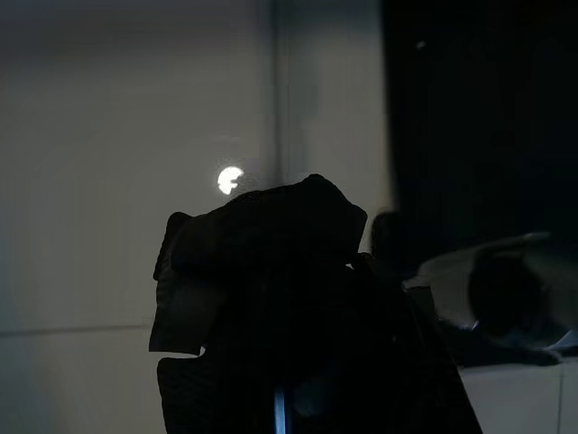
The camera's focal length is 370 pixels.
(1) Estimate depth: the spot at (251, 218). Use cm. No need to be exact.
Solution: 8 cm.
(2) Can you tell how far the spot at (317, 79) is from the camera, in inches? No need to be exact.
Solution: 25 in.
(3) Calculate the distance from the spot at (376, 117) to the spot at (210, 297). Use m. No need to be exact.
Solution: 0.62 m.
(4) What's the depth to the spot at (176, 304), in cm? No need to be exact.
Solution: 8 cm.
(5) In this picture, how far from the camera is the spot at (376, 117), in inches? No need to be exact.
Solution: 25 in.
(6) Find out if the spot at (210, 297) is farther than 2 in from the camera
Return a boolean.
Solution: True
